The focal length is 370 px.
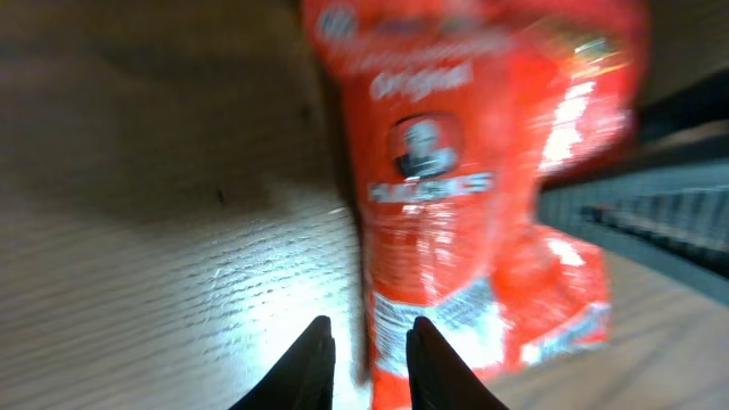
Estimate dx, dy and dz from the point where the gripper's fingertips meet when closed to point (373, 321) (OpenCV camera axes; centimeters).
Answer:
(0.3, 0.8, 3.7)

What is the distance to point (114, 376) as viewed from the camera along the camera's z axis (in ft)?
0.41

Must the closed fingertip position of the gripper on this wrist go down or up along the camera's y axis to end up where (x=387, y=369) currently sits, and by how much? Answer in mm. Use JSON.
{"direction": "down", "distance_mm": 26}

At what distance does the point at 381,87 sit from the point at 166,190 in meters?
0.07

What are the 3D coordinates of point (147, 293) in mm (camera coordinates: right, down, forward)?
(-73, 29, 122)

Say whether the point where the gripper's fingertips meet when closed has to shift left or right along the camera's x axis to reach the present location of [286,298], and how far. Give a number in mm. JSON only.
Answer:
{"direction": "left", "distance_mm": 29}

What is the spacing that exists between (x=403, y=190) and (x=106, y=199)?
0.09 metres

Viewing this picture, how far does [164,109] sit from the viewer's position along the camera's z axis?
11.1 centimetres

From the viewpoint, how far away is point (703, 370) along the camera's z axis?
0.765 ft

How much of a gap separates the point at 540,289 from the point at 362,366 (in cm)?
7.8

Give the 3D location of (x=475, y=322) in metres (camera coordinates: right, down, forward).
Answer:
(0.038, 0.042, 0.131)

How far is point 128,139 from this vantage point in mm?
110

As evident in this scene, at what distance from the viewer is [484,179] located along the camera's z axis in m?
0.11

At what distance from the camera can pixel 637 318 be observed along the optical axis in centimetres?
20.1

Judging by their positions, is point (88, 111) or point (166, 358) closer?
point (88, 111)

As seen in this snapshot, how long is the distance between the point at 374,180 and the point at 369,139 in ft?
0.04

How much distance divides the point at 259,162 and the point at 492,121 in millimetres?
74

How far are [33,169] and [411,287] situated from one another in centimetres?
11.6

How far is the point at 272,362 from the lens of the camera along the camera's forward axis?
14.2 centimetres

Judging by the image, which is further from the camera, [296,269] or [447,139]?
[296,269]

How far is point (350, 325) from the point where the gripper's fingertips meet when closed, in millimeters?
55

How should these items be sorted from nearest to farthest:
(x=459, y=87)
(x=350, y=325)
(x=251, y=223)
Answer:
(x=459, y=87) < (x=251, y=223) < (x=350, y=325)

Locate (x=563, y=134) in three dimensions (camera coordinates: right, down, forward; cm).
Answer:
(6.2, -2.2, 11.7)

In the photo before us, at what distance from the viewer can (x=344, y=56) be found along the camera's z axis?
0.327 feet

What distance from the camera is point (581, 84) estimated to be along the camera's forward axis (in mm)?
112

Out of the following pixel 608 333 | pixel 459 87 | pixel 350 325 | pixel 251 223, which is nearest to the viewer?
pixel 459 87
